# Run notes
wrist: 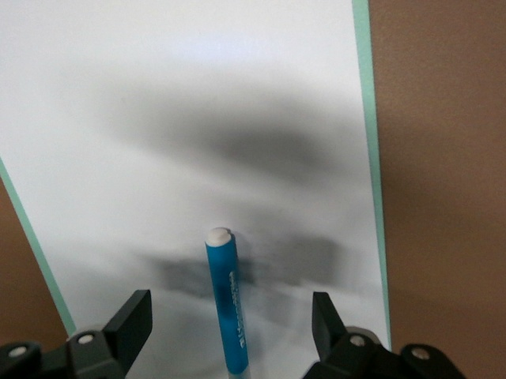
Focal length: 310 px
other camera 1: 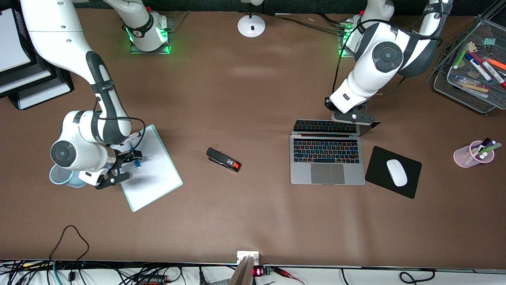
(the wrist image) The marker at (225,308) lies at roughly 18.6 cm from the camera.
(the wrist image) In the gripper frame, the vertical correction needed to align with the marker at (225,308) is 1.5 cm down.
